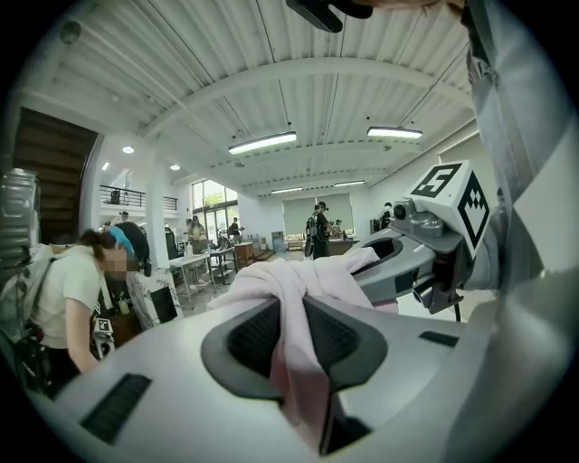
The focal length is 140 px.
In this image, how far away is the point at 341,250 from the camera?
7.993ft

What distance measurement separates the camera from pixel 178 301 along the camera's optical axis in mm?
1367

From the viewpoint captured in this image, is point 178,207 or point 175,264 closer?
point 175,264

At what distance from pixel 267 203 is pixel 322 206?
8.602 ft

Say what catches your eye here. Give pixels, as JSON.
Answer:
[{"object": "pink fabric", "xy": [294, 344]}]

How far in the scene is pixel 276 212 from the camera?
16.295ft

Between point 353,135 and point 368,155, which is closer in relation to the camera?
point 353,135

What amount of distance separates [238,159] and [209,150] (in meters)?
0.742

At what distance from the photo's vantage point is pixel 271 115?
1743 millimetres

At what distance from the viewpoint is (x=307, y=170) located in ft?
13.591

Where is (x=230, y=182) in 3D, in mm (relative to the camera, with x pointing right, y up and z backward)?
(-1868, 1534, -3970)

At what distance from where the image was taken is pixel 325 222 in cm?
278.9

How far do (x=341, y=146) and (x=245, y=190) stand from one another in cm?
337.5

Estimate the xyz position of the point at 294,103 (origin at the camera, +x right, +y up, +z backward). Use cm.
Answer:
(7.0, 183.9, -154.5)

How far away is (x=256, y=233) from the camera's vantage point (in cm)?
507.2

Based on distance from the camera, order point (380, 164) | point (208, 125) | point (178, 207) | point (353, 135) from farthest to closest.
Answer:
point (178, 207) → point (380, 164) → point (353, 135) → point (208, 125)

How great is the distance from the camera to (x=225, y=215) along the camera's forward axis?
4.722 metres

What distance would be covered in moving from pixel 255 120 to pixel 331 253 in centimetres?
264.8
